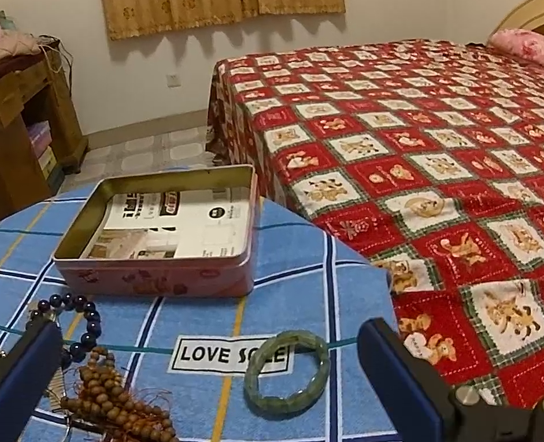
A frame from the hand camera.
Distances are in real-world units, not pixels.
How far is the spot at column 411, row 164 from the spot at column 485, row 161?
about 15.1 cm

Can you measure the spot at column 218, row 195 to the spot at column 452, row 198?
about 29.1 cm

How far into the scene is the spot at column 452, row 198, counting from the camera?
about 39.5 cm

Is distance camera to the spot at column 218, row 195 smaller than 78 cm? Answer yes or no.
yes

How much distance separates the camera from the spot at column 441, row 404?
about 7.0 cm

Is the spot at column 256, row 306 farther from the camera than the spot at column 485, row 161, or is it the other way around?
the spot at column 485, row 161

